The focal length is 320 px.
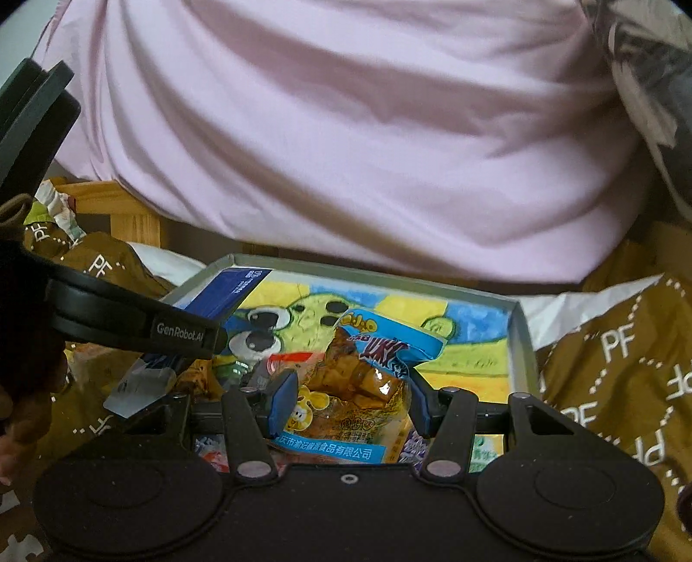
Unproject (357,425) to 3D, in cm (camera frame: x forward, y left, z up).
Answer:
(12.8, -0.3, -5.3)

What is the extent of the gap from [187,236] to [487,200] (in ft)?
1.33

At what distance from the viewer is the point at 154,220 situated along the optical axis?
40.6 cm

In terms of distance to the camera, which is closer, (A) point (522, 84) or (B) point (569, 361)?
(B) point (569, 361)

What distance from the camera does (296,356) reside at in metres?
0.26

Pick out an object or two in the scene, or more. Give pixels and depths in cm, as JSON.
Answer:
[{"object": "blue-edged snack packet", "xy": [350, 389], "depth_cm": 13.7}]

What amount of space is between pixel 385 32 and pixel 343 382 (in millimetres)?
421

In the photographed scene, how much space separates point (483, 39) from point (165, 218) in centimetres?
52.4

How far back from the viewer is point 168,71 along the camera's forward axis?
30.1cm

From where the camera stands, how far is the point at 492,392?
0.768 feet

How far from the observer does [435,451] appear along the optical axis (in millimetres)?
63

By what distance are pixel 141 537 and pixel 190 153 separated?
0.43m

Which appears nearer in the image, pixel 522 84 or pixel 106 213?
pixel 522 84

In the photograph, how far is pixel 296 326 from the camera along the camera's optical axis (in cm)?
32.2

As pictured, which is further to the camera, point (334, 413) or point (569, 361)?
point (569, 361)

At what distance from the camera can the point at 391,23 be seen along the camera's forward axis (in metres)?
0.31

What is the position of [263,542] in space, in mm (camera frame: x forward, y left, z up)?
(38, 13, -37)

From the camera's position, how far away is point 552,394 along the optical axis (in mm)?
217
